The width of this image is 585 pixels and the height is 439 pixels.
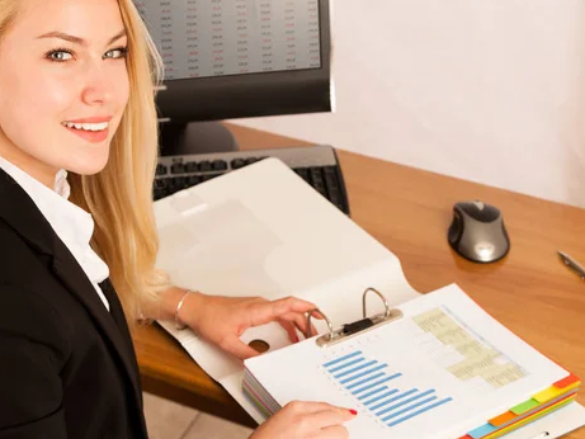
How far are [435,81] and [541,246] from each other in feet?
2.86

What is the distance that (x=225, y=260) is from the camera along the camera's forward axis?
1268mm

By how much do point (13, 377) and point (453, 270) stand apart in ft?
2.13

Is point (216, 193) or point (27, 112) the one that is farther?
point (216, 193)

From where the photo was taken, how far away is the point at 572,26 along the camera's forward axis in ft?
6.19

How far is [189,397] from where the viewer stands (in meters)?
1.11

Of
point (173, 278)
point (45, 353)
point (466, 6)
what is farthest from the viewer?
point (466, 6)

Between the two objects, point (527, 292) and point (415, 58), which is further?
point (415, 58)

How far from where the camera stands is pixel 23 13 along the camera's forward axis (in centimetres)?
93

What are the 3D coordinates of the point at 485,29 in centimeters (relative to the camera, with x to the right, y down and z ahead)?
(41, -41, 199)

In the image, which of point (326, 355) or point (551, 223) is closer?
point (326, 355)

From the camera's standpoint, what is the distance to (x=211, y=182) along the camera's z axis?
4.56 ft

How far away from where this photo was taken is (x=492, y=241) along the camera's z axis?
1.29 meters

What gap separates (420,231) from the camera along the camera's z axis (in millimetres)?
1358

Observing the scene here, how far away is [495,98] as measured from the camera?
2.07 m

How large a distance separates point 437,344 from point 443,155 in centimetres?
120

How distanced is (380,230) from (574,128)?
83cm

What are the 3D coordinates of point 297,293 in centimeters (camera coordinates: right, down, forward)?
(1, 10, 119)

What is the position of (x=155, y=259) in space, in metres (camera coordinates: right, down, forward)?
(-0.18, 0.05, 1.24)

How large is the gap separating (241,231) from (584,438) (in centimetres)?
54

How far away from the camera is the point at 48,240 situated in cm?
94

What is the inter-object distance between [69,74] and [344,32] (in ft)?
4.15

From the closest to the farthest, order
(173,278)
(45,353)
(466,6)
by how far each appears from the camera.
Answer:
(45,353), (173,278), (466,6)
